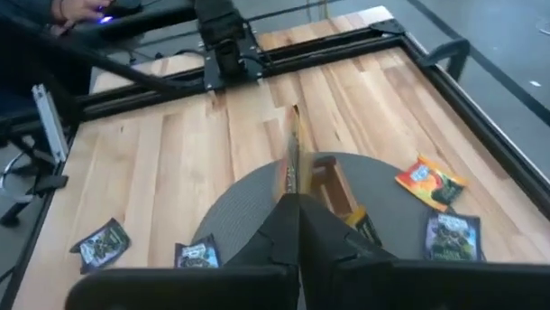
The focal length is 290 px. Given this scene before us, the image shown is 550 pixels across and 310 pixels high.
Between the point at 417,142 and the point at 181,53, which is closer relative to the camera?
the point at 417,142

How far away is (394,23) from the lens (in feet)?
2.141

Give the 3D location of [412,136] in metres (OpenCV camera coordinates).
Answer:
(0.223, -0.029, 0.479)

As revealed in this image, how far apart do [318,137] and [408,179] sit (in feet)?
0.521

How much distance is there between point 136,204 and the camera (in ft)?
1.555

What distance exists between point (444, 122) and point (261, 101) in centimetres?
32.7

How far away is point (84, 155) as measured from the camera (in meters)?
0.569

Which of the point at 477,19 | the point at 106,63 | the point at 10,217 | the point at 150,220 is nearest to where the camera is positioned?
the point at 150,220

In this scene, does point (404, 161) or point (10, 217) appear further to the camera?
point (10, 217)

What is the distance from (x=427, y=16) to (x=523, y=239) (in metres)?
2.377

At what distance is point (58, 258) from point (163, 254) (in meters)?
0.173

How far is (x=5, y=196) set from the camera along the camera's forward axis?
165.0 cm

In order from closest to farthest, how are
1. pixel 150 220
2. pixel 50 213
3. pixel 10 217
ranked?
1. pixel 150 220
2. pixel 50 213
3. pixel 10 217

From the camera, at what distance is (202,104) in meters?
0.613

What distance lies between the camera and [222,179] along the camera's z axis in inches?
18.97

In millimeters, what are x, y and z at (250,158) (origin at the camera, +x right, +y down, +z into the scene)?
(-43, 6, 501)

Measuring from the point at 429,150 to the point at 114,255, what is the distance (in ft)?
1.646

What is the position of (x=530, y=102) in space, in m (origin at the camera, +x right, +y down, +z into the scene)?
(1.360, -0.278, 1.577)

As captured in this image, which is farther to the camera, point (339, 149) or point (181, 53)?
point (181, 53)

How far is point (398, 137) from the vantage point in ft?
1.584

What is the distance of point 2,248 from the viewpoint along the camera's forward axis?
1431mm

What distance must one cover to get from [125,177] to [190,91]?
0.748 ft

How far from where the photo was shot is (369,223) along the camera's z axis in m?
0.329
